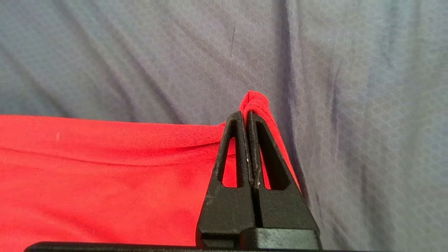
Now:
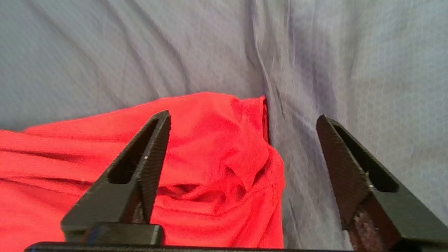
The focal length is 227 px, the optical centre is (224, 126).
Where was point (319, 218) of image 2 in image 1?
out of view
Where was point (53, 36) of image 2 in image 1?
[40, 104]
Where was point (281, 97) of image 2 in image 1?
[320, 203]
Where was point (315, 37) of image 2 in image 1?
[366, 130]
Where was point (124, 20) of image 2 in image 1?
[128, 88]
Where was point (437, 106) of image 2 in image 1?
out of view
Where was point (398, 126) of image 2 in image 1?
out of view
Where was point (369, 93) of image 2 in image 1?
[426, 201]
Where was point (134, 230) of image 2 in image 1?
on the gripper
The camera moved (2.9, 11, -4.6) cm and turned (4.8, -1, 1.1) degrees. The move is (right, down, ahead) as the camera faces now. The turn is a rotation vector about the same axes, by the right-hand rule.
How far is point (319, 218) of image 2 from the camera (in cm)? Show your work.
Match in image 1: out of view, so can't triangulate
Depth ≈ 20.1 cm
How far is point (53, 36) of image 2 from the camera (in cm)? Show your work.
Match in image 1: (40, 104)
Lens distortion: small
Corrected for the turn = (40, 104) rotated by (-4.8, 1, -1.1) degrees = (47, 127)
Disparity in y = 127 − 36 = 91 px
Pixels from centre = 127 − 126 = 1 px
Depth = (focal length × move down − pixels from centre × move ahead) ÷ disparity = (227 × 11 − 1 × (-4.6)) ÷ 91 = (2497 − (-4.6)) ÷ 91 = 2501.6 ÷ 91 = 27.5 cm
